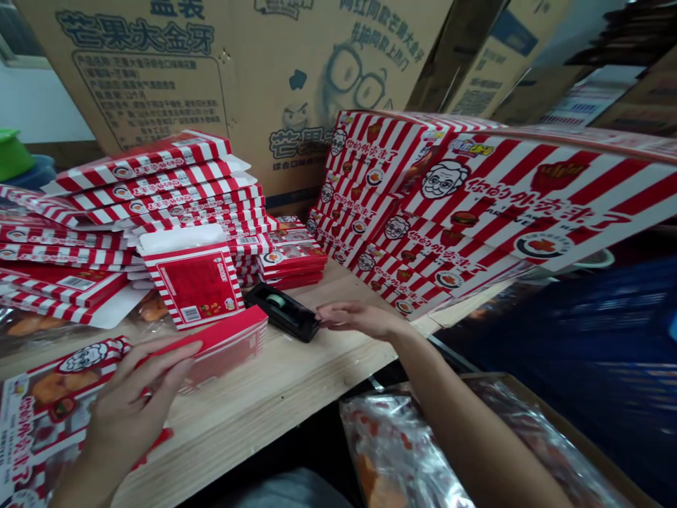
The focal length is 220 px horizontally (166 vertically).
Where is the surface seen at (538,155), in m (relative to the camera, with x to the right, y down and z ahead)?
(0.178, -0.124, 0.275)

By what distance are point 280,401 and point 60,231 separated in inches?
18.68

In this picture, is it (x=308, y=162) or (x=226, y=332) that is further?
(x=308, y=162)

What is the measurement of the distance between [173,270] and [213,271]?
63 millimetres

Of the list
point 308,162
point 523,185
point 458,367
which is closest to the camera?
point 523,185

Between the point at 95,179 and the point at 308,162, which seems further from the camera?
the point at 308,162

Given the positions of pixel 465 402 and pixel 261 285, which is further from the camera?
pixel 261 285

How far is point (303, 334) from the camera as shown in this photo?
1.288 feet

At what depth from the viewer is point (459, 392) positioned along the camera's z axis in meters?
0.298

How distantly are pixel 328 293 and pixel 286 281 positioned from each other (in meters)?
0.101

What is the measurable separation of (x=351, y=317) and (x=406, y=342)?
7.3 centimetres

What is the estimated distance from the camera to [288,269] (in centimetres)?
42.4

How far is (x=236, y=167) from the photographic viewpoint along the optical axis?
0.966ft

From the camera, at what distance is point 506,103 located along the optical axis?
103.45 inches

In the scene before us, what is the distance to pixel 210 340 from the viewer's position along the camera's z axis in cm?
18.9

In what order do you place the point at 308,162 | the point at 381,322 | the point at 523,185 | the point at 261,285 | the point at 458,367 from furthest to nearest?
the point at 458,367
the point at 308,162
the point at 261,285
the point at 381,322
the point at 523,185

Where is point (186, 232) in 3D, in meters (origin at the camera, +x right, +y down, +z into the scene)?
(-0.243, -0.046, 0.308)

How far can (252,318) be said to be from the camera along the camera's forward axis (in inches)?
8.84

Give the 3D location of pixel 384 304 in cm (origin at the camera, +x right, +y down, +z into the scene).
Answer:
(9.3, 14.8, 54.6)

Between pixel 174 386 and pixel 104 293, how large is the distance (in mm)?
265

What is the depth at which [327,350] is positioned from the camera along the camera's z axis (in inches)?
15.98

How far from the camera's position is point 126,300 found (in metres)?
0.311

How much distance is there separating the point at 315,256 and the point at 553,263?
11.41 inches
